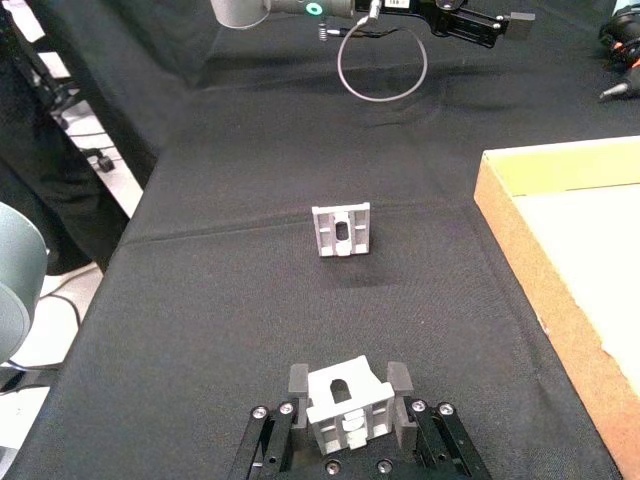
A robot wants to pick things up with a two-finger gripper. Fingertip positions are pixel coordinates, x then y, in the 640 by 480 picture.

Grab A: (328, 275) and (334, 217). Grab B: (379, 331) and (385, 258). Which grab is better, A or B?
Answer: A

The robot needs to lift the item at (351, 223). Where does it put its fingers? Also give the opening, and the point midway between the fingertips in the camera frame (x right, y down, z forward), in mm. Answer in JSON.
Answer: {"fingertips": [[286, 247], [399, 240]], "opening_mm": 74, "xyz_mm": [15, 2, 259]}

